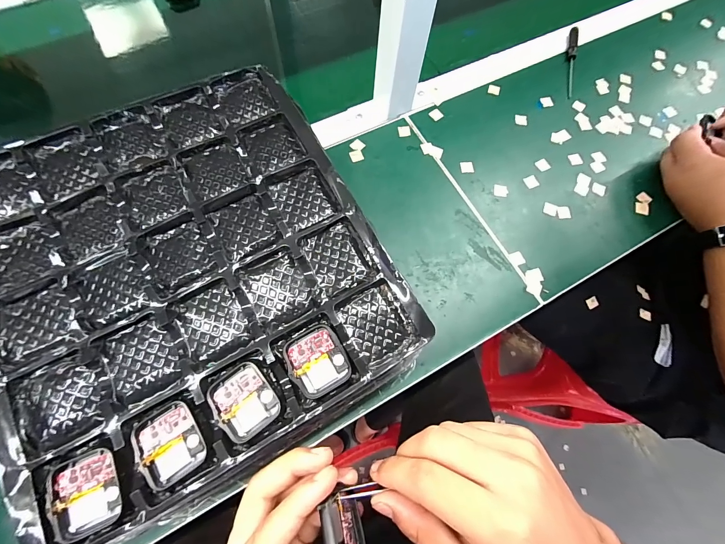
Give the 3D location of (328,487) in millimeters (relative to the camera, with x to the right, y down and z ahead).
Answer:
(-18, 117, 171)

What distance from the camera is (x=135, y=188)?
25.0 centimetres

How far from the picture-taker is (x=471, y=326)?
1.129 feet

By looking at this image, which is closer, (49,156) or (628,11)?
(49,156)

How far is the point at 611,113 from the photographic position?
454 millimetres

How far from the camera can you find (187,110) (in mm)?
275

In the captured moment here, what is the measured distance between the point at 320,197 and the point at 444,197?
0.645 ft

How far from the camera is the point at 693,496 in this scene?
95.4cm

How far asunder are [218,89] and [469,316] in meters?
0.334

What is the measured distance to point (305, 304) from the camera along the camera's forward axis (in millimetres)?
231

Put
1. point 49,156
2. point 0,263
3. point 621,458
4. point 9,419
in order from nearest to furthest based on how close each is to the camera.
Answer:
1. point 9,419
2. point 0,263
3. point 49,156
4. point 621,458

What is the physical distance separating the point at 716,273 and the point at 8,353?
0.659 metres

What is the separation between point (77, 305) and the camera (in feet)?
0.720

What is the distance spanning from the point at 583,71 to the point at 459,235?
0.348 metres

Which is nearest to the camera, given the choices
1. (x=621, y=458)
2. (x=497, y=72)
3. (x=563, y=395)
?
(x=497, y=72)

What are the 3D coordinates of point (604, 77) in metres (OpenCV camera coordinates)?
(0.363, -0.292, 0.471)

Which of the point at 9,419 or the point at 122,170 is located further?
the point at 122,170

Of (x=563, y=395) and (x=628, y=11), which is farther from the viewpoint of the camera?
(x=563, y=395)

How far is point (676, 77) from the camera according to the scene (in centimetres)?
48.4

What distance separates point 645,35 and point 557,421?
91.6 cm

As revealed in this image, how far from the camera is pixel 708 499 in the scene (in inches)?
36.86

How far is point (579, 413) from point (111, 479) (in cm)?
120.7

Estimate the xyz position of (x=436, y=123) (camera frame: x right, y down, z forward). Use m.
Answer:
(0.102, -0.204, 0.431)
